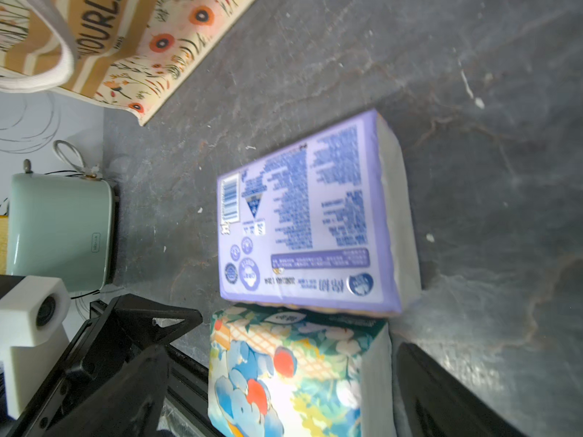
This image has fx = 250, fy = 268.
Comparing the surface at (164,332) and the surface at (389,58), the smaller distance from the camera belongs to the surface at (389,58).
Comparing the surface at (559,241) and the surface at (422,36), the smaller distance from the camera belongs to the surface at (559,241).
Comparing the surface at (538,186) and the surface at (21,413), the smaller distance from the camera belongs to the surface at (538,186).
The segment joining the surface at (422,36) and the surface at (389,58) has a length of 2.1 cm.
The z-distance from the camera to the surface at (294,379) is 15.0 cm.
Straight-line distance, the surface at (21,413) to the surface at (559,241): 33.4 cm.
The distance from the surface at (294,379) to the surface at (538,186) is 16.5 cm.
